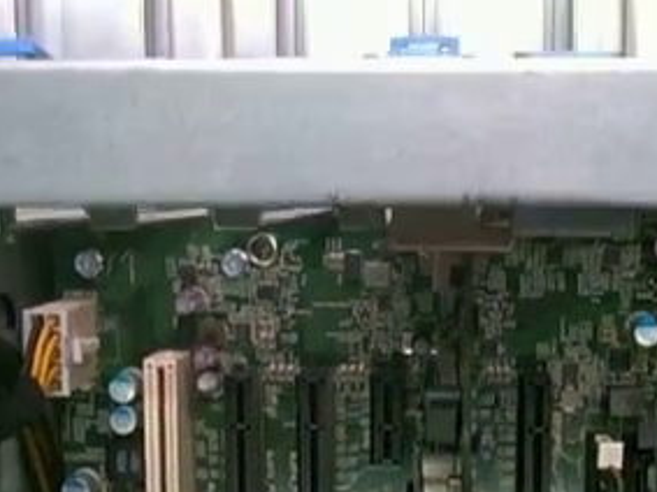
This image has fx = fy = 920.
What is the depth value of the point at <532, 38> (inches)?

Approximately 10.4 in

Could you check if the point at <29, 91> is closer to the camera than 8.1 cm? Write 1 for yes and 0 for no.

0

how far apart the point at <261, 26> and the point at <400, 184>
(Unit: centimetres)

Approximately 18.2 cm

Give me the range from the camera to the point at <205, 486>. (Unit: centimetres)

Approximately 26.3 cm

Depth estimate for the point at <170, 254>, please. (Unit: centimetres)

Approximately 26.3 cm

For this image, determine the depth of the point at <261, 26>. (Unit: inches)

Approximately 10.8 in

